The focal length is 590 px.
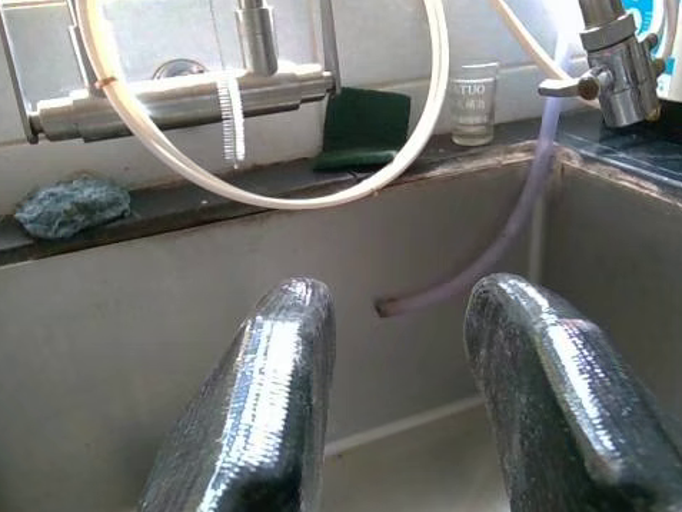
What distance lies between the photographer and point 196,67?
390 millimetres

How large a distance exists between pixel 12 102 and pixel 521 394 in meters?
0.373

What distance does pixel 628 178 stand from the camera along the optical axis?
360 mm

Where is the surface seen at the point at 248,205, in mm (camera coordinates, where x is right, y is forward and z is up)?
(-59, 371, 32)

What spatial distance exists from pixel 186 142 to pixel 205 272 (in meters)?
0.085

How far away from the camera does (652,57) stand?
302mm

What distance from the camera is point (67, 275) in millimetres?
355

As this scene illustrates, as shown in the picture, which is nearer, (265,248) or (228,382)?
(228,382)

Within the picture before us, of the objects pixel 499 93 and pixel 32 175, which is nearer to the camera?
pixel 32 175

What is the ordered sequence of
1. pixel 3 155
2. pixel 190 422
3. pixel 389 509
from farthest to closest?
1. pixel 389 509
2. pixel 3 155
3. pixel 190 422

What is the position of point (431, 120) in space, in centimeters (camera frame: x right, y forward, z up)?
(6.5, 40.6, 9.6)

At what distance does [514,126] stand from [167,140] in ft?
0.906

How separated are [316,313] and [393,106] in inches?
14.54

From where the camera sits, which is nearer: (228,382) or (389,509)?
(228,382)

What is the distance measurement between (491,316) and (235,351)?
0.135 feet

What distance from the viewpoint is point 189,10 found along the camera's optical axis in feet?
1.253

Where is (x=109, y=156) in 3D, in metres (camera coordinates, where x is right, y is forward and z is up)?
(-0.151, 0.378, 0.065)

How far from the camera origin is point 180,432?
65mm

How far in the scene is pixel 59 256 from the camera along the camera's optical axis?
0.349m

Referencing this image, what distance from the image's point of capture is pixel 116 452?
41.3 cm

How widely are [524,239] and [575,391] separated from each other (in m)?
0.410

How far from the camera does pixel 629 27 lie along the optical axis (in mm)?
267

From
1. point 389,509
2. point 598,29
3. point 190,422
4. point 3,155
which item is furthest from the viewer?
point 389,509
